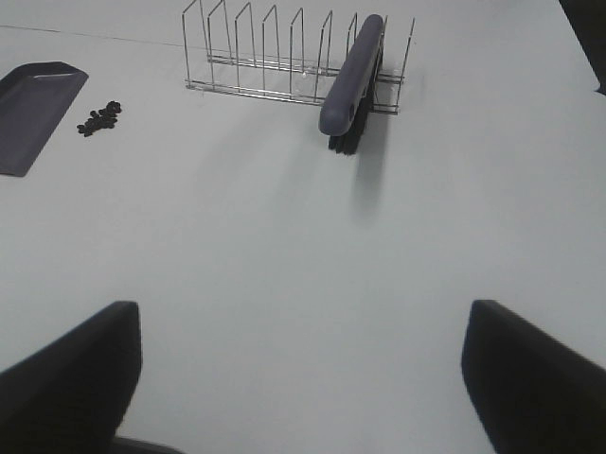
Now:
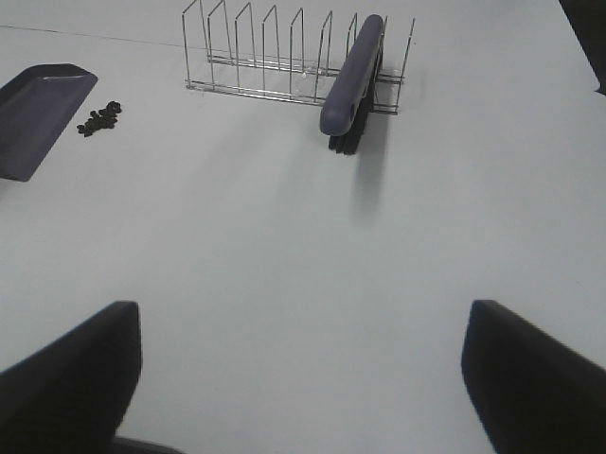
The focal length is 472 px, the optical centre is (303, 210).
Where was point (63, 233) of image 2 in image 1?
[63, 233]
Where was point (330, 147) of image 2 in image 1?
[330, 147]
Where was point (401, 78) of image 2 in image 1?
[401, 78]
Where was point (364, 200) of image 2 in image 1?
[363, 201]
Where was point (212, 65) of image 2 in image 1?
[212, 65]
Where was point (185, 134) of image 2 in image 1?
[184, 134]
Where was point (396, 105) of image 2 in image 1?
[396, 105]
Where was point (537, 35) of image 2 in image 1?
[537, 35]
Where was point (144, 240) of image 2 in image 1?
[143, 240]
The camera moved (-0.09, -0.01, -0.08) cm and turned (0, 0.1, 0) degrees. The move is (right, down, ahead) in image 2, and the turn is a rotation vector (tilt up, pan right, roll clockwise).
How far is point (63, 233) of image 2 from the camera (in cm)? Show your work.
In image 1: (63, 233)
Lens distortion: small
Without the rotation = (63, 233) rotated by (0, -0.1, 0) degrees = (62, 233)
Shift in x = 62 - 63 = -1 px, too small to triangulate
Depth ≈ 47.8 cm
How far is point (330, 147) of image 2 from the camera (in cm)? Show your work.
In image 1: (330, 147)
Lens distortion: small
Without the rotation = (330, 147) rotated by (0, -0.1, 0) degrees = (329, 147)
Shift in x = 329 - 330 = -1 px, too small to triangulate
Depth ≈ 58.8 cm
